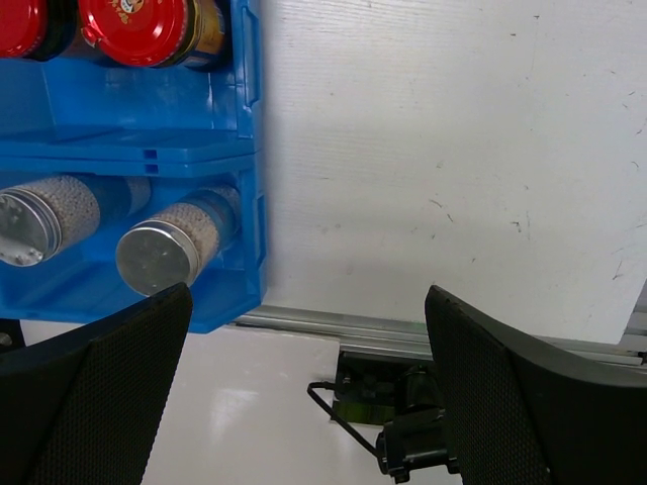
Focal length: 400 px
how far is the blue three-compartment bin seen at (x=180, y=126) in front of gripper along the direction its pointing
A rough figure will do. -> 26 centimeters
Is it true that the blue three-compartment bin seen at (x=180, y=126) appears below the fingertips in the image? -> no
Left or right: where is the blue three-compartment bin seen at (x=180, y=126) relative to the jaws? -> left
